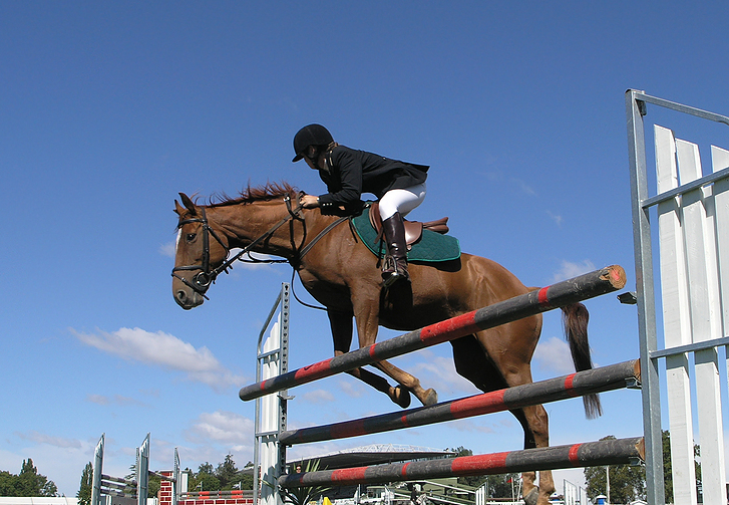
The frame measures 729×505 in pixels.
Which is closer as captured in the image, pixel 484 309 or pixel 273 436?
pixel 484 309

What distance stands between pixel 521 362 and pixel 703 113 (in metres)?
2.30

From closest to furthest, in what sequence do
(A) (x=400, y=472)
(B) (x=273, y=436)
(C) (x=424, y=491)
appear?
(A) (x=400, y=472) → (B) (x=273, y=436) → (C) (x=424, y=491)

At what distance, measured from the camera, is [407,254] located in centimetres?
500

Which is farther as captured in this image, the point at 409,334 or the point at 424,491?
the point at 424,491

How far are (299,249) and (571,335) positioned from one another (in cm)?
200

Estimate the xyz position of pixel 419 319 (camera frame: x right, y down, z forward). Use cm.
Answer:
(39, 48, 525)

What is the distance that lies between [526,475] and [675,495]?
67.3 inches

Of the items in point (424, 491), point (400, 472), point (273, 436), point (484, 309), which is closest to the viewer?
point (484, 309)

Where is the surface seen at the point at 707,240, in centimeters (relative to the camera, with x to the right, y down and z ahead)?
(143, -5, 306)

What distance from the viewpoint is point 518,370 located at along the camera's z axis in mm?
5087

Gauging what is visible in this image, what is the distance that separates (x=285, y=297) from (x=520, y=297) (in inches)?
131

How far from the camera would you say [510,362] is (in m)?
5.08

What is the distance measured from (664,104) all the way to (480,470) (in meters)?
2.06

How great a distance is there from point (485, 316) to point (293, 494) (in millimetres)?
2828

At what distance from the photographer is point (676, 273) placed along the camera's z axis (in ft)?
10.3

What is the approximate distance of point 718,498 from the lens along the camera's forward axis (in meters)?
2.87

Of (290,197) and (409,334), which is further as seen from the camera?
(290,197)

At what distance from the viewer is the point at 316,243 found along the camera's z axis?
5201 mm

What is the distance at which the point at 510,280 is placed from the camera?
5394mm

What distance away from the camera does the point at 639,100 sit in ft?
11.7

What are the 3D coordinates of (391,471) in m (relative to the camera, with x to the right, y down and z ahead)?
(0.18, 1.42, 4.76)

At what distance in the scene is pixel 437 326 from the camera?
13.3 feet
